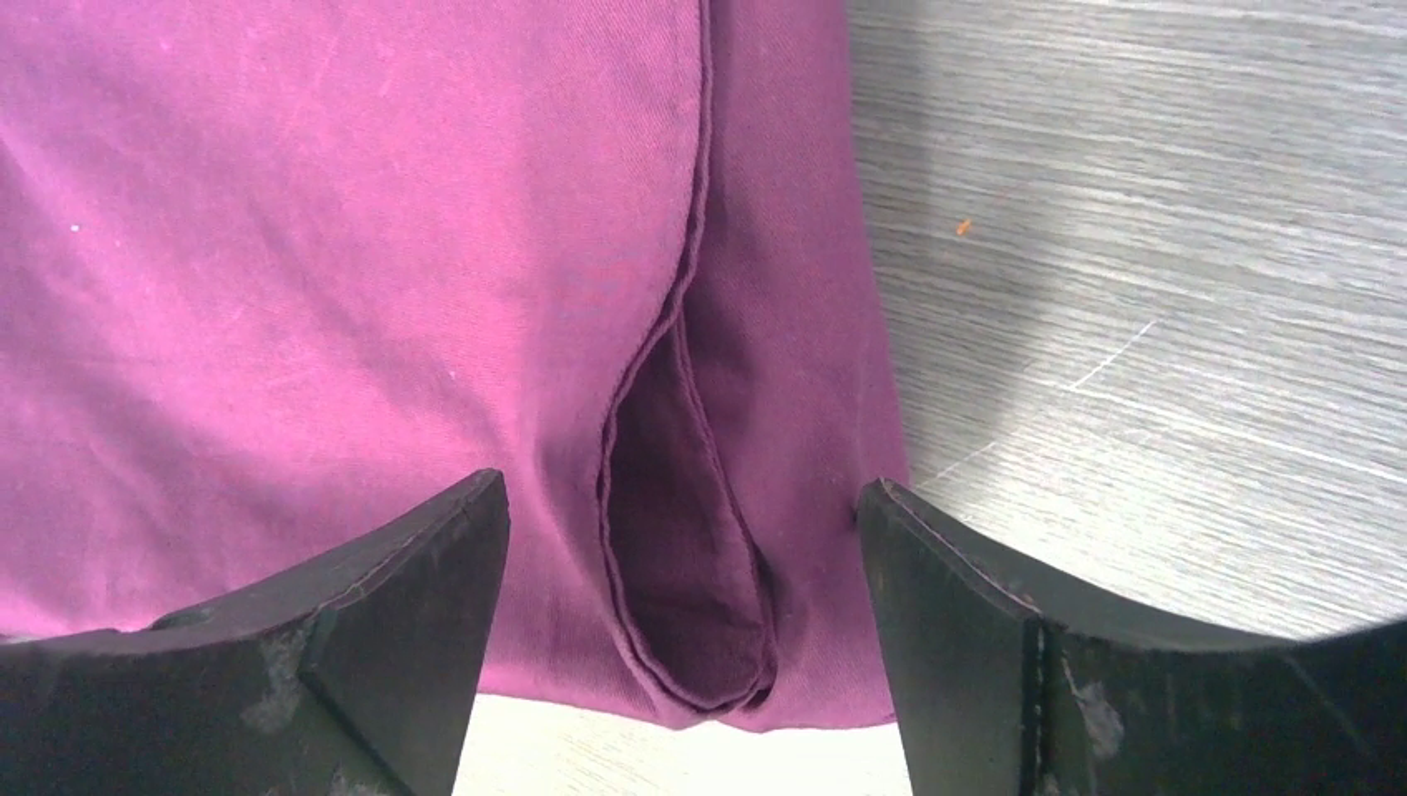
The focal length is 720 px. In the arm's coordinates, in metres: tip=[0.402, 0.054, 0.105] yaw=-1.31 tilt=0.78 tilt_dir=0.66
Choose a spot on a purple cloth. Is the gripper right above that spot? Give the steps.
Purple cloth: at (432, 239)
Spot straight below the gripper: (688, 487)
Gap right in the image ≈ -0.080 m
Gap up in the image ≈ 0.054 m
Image right, in the arm's axes = (cos(yaw), sin(yaw)) = (cos(-1.31), sin(-1.31)) = (0.258, -0.966)
Image up, in the arm's axes = (-sin(yaw), cos(yaw)) = (0.966, 0.258)
Move = gap right * image right + gap up * image up = -0.080 * (0.258, -0.966) + 0.054 * (0.966, 0.258) = (0.032, 0.091) m
Target = tip + move = (0.402, 0.054) + (0.032, 0.091) = (0.434, 0.145) m
Length of the move = sqrt(0.032^2 + 0.091^2) = 0.096 m
Lined up (within 0.02 m)? 0.096 >= 0.02, so no
